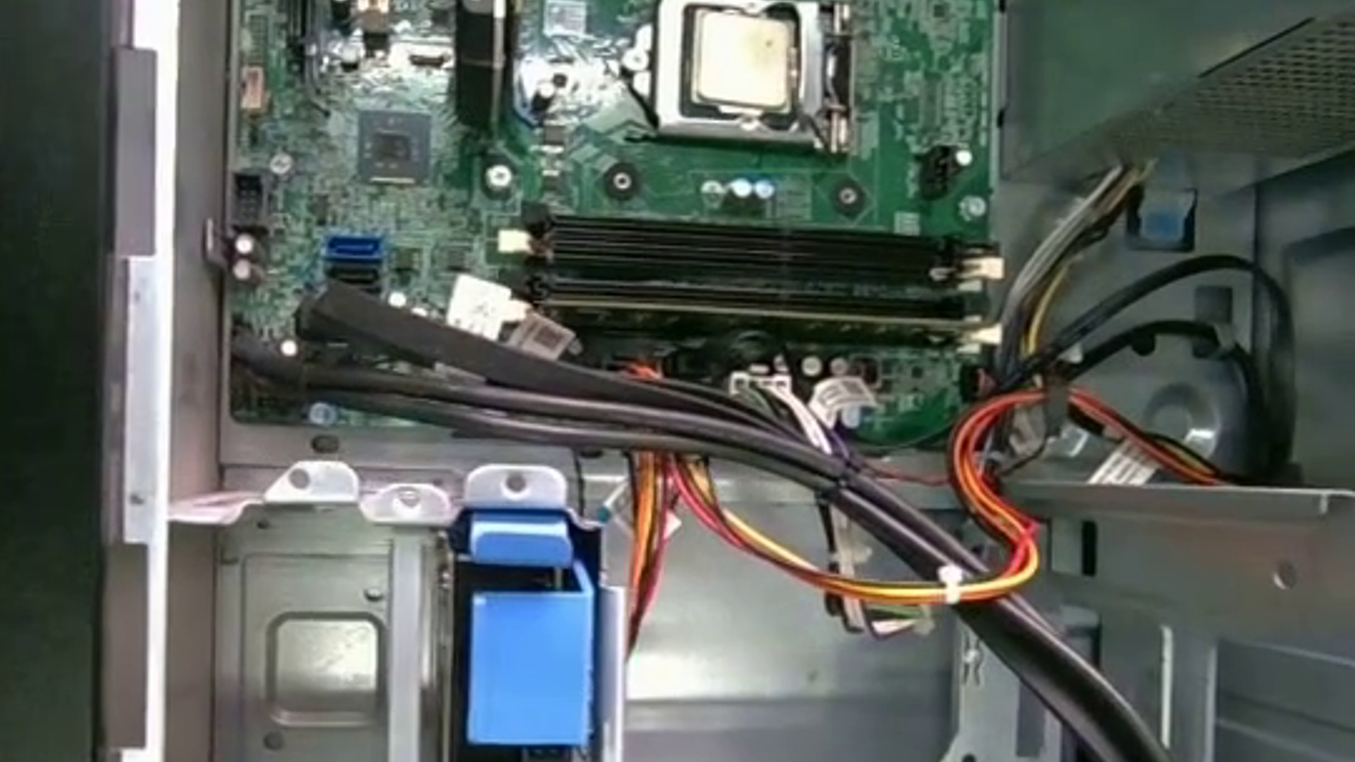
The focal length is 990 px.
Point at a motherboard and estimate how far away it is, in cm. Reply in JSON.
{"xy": [599, 116], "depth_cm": 31.1}
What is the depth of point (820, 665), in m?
0.339
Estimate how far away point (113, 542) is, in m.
0.150
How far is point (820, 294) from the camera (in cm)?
31.0
